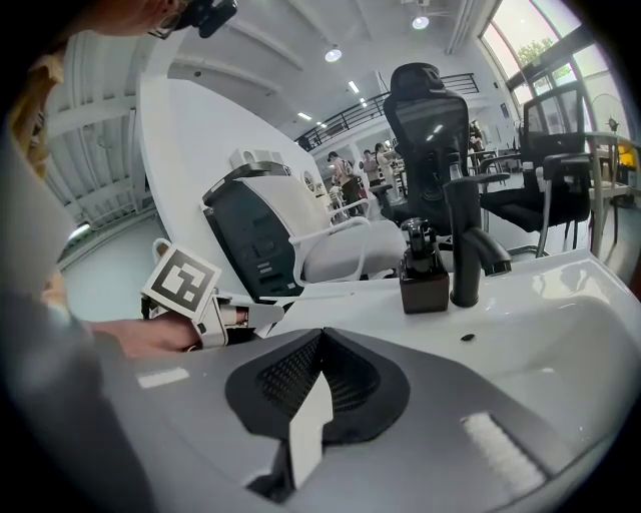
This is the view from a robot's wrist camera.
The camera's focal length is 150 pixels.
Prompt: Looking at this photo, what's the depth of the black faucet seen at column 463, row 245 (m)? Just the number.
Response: 0.148

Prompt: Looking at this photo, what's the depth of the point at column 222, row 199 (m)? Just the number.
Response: 0.812

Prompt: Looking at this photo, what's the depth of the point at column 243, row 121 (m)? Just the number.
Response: 2.078

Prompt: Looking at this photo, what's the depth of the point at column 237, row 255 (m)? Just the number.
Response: 0.955

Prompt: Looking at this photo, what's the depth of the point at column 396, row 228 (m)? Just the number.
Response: 0.645

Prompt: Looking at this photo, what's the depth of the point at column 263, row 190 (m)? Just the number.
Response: 0.559

